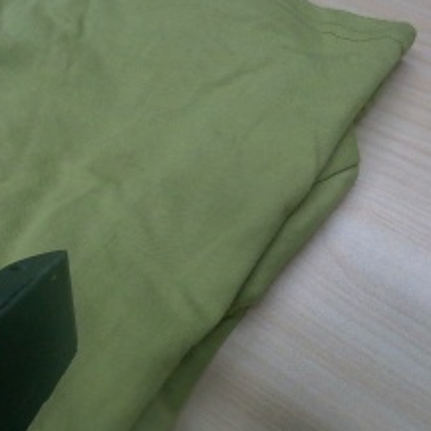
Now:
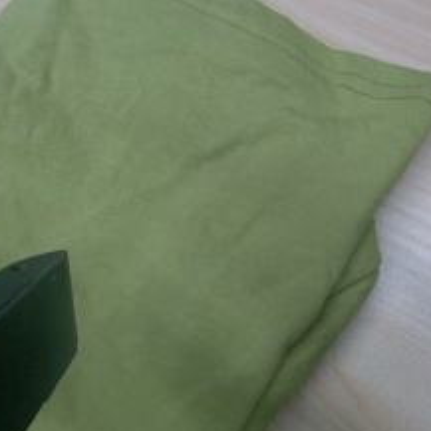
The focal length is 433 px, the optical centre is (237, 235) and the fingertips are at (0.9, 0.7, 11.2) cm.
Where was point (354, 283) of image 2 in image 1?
[339, 172]
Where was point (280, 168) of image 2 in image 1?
[277, 88]
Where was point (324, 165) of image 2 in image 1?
[313, 84]
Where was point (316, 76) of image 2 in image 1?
[305, 25]
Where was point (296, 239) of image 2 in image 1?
[291, 135]
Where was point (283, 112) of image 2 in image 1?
[278, 49]
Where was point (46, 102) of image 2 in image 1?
[81, 44]
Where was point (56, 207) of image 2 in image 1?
[91, 124]
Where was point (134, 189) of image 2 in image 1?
[156, 110]
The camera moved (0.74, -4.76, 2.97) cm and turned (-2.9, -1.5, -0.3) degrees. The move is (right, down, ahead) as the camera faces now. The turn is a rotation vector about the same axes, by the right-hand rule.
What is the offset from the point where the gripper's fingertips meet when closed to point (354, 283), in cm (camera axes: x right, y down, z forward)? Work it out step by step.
In image 1: (339, 172)
Lens distortion: small
With the camera's turn undone = (339, 172) rotated by (2.9, 1.5, 0.3) degrees = (352, 150)
Disparity in y = 150 − 283 = -133 px
Pixels from centre = 150 − 235 = -85 px
Depth = (focal length × move down − pixels from centre × move ahead) / disparity = (433 × (-4.76) − (-85) × 2.97) / (-133) = (-2061.08 − (-252.45)) / (-133) = -1808.63 / (-133) = 13.6 cm
Right of the camera = (x − centre x) × depth / focal length = (354 − 237) × 13.6 / 433 = 3.7 cm
Down from the camera = (y − centre y) × depth / focal length = (283 − 235) × 13.6 / 433 = 1.5 cm
From the fingertips = (right, down, depth) − fingertips = (3.7, 1.5, 13.6) − (0.9, 0.7, 11.2) = (2.8, 0.8, 2.4) cm
Between the fingers? no
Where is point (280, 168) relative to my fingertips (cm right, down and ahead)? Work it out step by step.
In image 1: (277, 88)
Lens distortion: small
With the camera's turn undone = (277, 88) rotated by (2.9, 1.5, 0.3) degrees = (290, 63)
Disparity in y = 63 − 168 = -105 px
Pixels from centre = 63 − 235 = -172 px
Depth = (focal length × move down − pixels from centre × move ahead) / disparity = (433 × (-4.76) − (-172) × 2.97) / (-105) = (-2061.08 − (-510.84)) / (-105) = -1550.24 / (-105) = 14.8 cm
Right of the camera = (x − centre x) × depth / focal length = (280 − 237) × 14.8 / 433 = 1.5 cm
Down from the camera = (y − centre y) × depth / focal length = (168 − 235) × 14.8 / 433 = -2.3 cm
From the fingertips = (right, down, depth) − fingertips = (1.5, -2.3, 14.8) − (0.9, 0.7, 11.2) = (0.6, -3.0, 3.6) cm
Between the fingers? no
